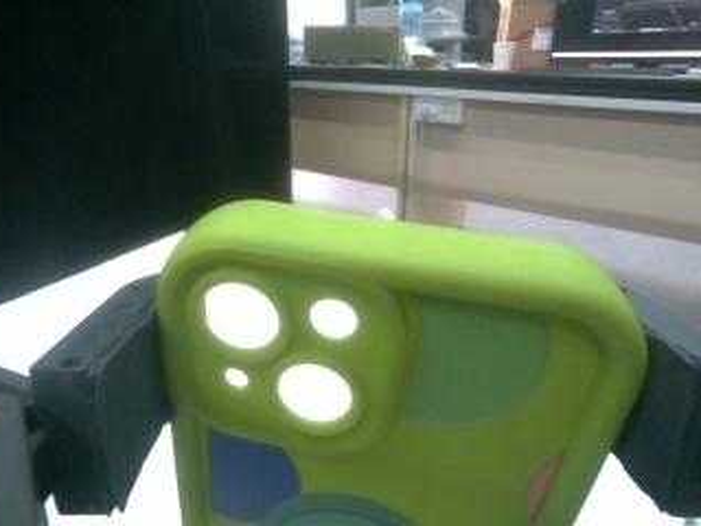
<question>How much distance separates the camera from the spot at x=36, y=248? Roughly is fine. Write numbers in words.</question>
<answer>One hundred four centimetres</answer>
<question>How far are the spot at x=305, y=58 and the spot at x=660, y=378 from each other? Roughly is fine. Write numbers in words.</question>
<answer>One hundred ninety-six centimetres</answer>
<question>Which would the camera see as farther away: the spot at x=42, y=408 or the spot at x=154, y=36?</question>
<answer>The spot at x=154, y=36</answer>
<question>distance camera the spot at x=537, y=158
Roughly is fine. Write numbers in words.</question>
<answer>One hundred fifty-five centimetres</answer>
